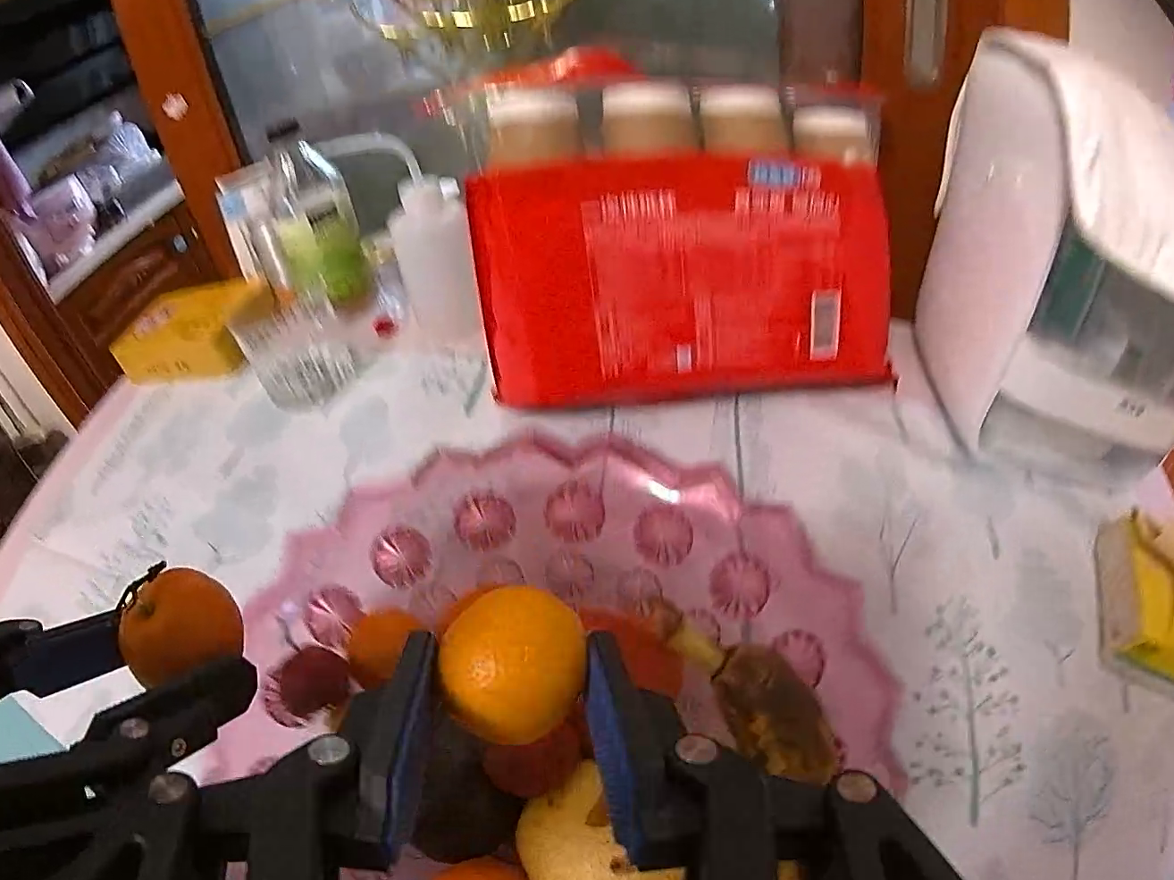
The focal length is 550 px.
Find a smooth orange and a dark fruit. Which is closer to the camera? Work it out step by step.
Smooth orange: pixel (513, 664), depth ≈ 10.5 cm
Dark fruit: pixel (455, 800), depth ≈ 17.8 cm
Comparison: 10.5 < 17.8
Answer: smooth orange
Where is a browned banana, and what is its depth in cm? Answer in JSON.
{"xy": [767, 702], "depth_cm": 16.8}
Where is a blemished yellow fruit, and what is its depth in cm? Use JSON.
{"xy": [589, 854], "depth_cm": 14.9}
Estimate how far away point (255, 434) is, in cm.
40.1
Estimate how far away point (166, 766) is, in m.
0.090
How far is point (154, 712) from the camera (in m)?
0.102
